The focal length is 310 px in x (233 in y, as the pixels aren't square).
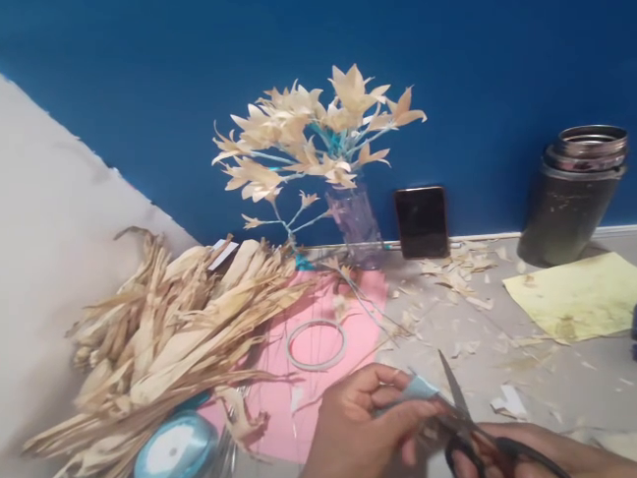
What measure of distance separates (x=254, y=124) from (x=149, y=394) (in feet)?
1.283

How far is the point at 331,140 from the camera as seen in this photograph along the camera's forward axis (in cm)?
32.8

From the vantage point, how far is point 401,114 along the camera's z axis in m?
0.312

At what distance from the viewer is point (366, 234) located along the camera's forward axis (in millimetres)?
468

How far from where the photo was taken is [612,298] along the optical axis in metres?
0.374

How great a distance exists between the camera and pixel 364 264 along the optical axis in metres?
0.544

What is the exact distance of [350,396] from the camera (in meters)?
0.256

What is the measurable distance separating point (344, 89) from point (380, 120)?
0.097 meters

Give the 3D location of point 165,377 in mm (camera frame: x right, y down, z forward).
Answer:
(-171, 209, 370)

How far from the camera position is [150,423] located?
396 millimetres

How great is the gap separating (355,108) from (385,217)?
256 mm

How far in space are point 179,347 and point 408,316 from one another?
0.308 metres

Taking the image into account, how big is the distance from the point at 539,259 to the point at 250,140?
459mm

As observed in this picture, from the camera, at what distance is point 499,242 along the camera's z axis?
19.93 inches

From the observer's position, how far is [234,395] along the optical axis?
400 mm

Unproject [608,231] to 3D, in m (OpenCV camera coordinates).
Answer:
(0.463, -0.015, 0.461)

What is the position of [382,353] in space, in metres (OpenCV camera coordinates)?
(0.086, 0.199, 0.407)
